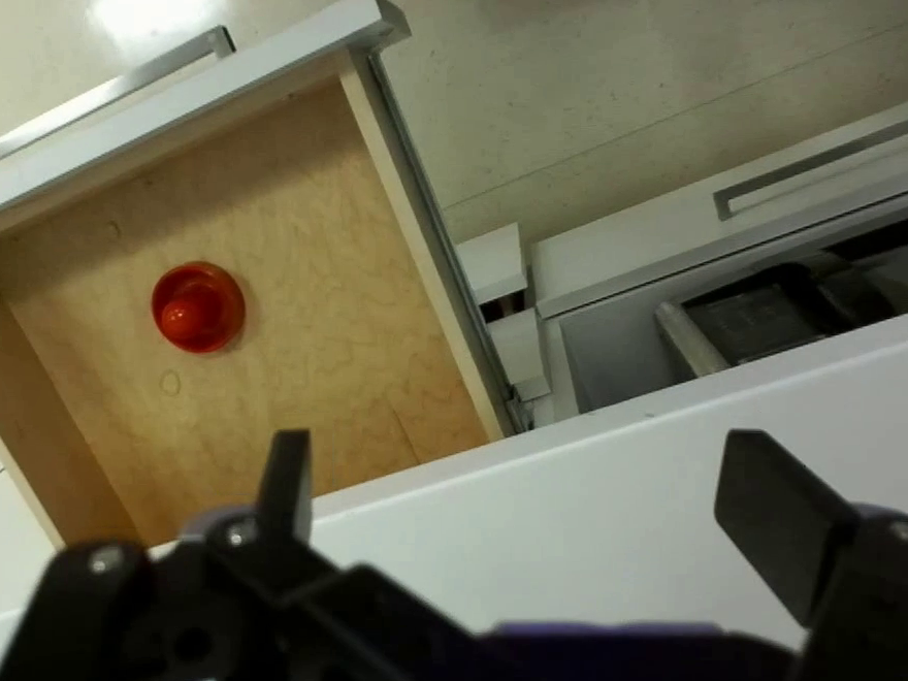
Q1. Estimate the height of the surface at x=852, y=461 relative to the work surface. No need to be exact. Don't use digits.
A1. zero centimetres

